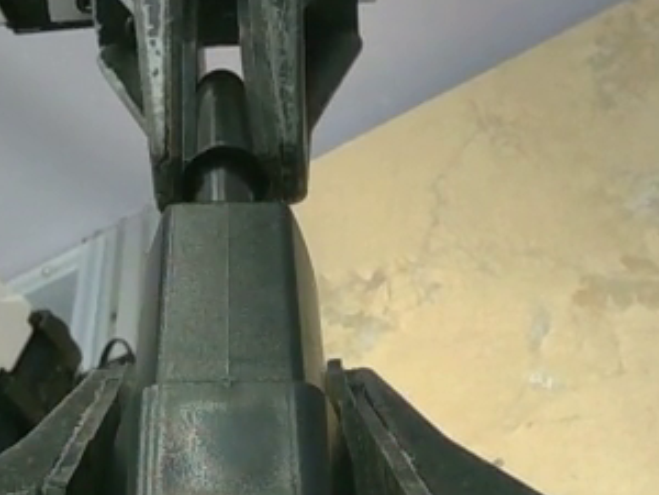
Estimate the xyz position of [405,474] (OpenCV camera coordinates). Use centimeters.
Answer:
(0.7, 2.1, 9.1)

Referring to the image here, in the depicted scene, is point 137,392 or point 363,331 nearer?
point 137,392

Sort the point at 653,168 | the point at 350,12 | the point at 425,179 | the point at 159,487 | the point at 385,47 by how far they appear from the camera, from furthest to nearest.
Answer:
the point at 385,47, the point at 425,179, the point at 653,168, the point at 350,12, the point at 159,487

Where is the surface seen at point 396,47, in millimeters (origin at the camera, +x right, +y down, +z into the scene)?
(58, -178, 843)

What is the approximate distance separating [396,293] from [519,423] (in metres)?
0.154

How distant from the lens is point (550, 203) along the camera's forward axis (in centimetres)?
68.9

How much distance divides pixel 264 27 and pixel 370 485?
0.096m

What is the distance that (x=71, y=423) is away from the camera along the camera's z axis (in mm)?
102

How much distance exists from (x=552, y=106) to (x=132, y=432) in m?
0.695

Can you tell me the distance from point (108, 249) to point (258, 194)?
31.34 inches

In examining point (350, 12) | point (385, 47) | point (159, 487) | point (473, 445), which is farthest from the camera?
point (385, 47)

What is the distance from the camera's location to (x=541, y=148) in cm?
73.1

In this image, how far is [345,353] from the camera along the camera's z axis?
26.90 inches

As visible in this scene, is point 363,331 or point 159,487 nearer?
point 159,487

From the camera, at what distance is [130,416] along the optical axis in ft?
0.347

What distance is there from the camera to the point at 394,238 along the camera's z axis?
740 millimetres

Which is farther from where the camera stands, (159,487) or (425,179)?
(425,179)

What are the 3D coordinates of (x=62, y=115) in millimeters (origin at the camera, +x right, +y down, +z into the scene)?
(-247, -121, 857)

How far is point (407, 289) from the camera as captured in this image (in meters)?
0.698

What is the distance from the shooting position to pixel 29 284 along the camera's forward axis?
950 mm

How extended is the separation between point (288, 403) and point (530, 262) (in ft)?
1.873

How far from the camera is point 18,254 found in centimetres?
95.6
